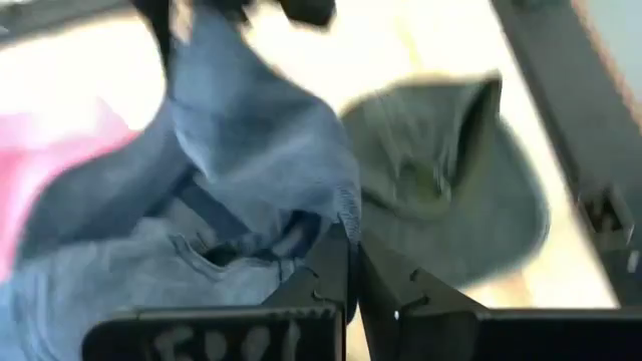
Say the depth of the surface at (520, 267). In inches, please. 11.8
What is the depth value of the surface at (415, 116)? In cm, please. 35.3
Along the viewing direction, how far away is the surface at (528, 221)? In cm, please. 30.3
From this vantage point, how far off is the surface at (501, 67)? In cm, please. 36.4
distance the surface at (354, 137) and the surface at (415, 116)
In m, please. 0.070
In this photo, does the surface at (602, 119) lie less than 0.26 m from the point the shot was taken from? no
